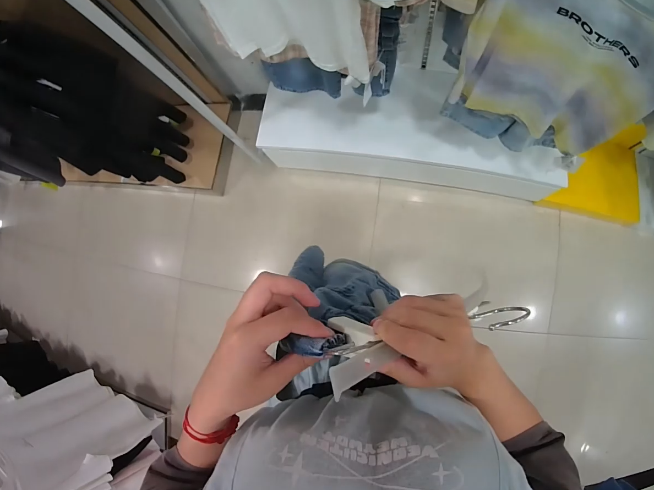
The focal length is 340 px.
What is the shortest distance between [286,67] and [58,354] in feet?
6.533

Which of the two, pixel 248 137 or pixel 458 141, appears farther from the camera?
pixel 248 137

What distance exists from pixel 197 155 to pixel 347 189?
0.642 metres

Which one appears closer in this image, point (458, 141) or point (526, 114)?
point (526, 114)

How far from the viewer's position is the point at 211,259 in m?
1.374

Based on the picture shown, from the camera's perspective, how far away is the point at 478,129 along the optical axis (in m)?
0.702

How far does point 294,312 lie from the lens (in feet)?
0.764

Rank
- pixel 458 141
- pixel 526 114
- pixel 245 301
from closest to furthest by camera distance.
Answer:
1. pixel 245 301
2. pixel 526 114
3. pixel 458 141

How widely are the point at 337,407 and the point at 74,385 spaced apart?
1.145 m

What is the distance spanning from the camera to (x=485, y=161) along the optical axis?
968 millimetres

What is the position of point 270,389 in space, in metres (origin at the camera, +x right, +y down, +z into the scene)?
(-0.042, 0.108, 0.235)

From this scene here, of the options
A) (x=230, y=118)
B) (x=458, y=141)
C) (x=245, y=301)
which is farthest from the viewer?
(x=230, y=118)

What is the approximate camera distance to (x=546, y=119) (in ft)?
1.675

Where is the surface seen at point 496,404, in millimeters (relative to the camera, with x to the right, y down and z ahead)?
(166, 154, 273)

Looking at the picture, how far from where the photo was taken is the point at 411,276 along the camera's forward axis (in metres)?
1.298

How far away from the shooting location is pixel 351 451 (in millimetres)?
221

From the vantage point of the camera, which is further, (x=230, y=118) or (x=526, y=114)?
(x=230, y=118)

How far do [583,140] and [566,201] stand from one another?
87.7cm

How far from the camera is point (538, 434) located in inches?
10.55

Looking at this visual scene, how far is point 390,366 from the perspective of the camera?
0.796 ft

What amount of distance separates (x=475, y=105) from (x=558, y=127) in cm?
19.5

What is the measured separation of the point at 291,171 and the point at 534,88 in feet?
3.206

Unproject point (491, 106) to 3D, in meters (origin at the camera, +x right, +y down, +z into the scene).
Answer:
(0.325, -0.274, 0.573)
